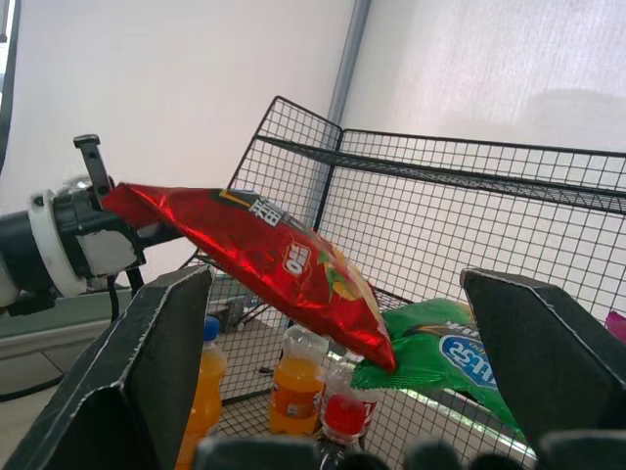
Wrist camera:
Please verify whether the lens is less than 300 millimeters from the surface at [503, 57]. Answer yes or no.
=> no
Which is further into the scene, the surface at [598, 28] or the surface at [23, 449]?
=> the surface at [598, 28]
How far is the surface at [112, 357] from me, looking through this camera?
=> 60 millimeters
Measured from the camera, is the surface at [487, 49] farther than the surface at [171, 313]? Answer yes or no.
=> yes
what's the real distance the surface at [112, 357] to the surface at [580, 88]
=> 758 millimeters
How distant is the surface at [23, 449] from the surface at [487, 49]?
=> 839 millimeters
